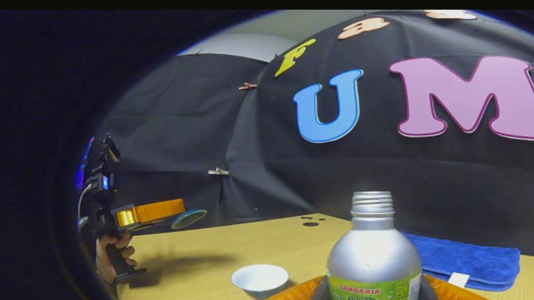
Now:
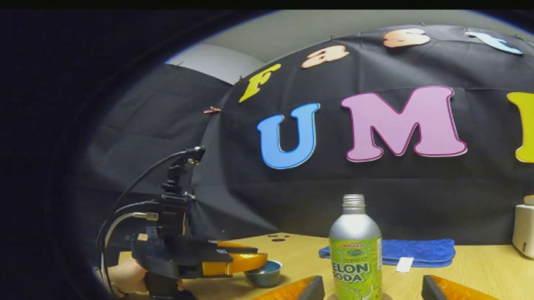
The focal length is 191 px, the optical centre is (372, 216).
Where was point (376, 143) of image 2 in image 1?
[438, 115]
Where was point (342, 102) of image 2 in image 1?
[391, 67]
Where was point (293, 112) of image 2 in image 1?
[332, 80]
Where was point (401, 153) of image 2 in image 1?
[472, 129]
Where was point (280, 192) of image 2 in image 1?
[318, 169]
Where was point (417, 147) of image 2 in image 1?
[494, 124]
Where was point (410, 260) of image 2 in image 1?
[464, 277]
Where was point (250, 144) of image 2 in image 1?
[287, 116]
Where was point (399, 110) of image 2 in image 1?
[466, 77]
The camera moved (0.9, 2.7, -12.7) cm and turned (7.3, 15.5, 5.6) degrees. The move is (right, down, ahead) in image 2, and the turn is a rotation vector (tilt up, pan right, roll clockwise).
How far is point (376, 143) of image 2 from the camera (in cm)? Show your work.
Match in image 1: (438, 115)
Lens distortion: too large to triangulate
Estimated depth: about 53.4 cm
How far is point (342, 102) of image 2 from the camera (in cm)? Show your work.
Match in image 1: (391, 67)
Lens distortion: too large to triangulate
Estimated depth: about 51.7 cm
